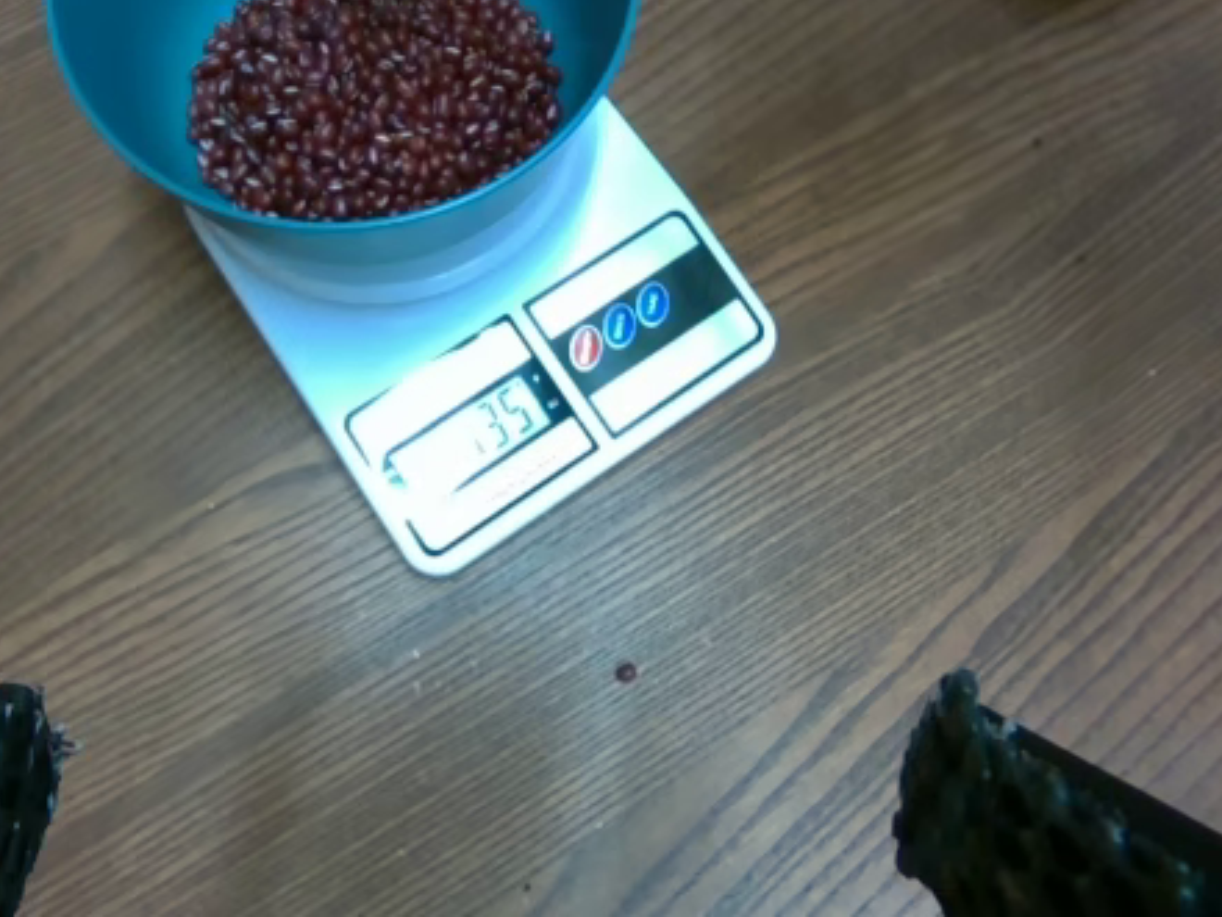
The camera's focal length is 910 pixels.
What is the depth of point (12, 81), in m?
0.36
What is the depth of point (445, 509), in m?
0.30
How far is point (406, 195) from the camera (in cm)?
28.5
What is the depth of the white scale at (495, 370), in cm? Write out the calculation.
Actual span ≈ 15.1 cm
Opposite edges: (308, 402), (666, 172)
Apparent span = √((666 - 308)² + (402 - 172)²) = 426 px
Distance = focal length × actual span / apparent span = 910 × 15.1 / 426 = 32.3 cm
